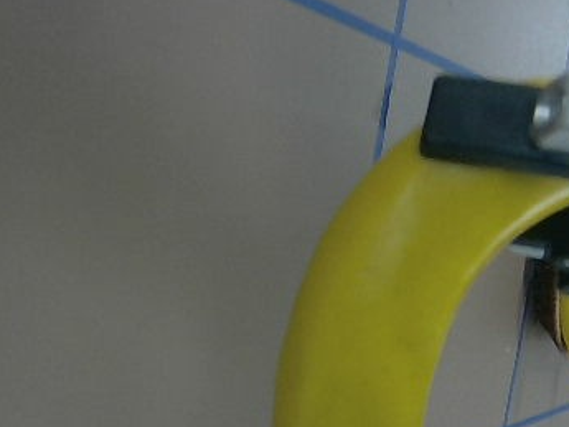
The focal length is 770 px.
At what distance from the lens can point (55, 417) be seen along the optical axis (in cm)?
42.0

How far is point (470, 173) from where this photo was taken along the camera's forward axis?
20.2 centimetres

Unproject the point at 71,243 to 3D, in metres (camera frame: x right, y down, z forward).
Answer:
(-0.116, 0.016, 0.411)

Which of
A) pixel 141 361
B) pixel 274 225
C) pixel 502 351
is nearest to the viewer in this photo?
pixel 141 361

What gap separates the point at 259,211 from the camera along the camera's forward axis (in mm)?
534

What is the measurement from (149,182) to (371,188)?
0.265 metres

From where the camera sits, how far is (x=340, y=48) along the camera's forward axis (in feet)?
1.909

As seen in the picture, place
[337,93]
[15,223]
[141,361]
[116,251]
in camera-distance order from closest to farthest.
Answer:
[15,223] < [116,251] < [141,361] < [337,93]

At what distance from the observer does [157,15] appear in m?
0.436

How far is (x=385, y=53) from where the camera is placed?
0.632m

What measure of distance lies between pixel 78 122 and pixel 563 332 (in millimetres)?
720

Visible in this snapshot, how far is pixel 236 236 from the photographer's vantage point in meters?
0.519

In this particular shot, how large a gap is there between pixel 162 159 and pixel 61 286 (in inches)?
3.86

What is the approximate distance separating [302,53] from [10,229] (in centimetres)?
25.7

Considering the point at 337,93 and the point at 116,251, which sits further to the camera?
the point at 337,93

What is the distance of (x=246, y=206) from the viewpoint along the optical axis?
0.522 m

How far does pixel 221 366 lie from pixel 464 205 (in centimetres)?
35.3

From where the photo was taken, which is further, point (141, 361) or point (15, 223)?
point (141, 361)

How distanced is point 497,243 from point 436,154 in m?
0.028

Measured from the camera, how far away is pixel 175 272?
0.478 m

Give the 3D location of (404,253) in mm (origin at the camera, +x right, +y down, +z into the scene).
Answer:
(31, 10, 202)

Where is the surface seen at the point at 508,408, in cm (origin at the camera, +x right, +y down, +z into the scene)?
(27.5, 24.0, 97.2)

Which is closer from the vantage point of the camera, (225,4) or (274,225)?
(225,4)
